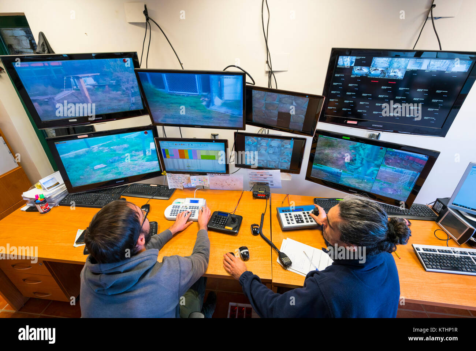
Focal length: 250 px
sensor-to-man in gray hoodie at (137, 264) distance (cm)	110
the computer monitor at (369, 167) maximum length (cm)	75
the man in navy fleece jacket at (343, 273) physical width (cm)	51
the man in gray hoodie at (137, 264) physical width (cm)	53
the black monitor frame at (377, 143) estimated length (cm)	73
the black monitor frame at (377, 143) or the man in navy fleece jacket at (343, 273) in front	man in navy fleece jacket
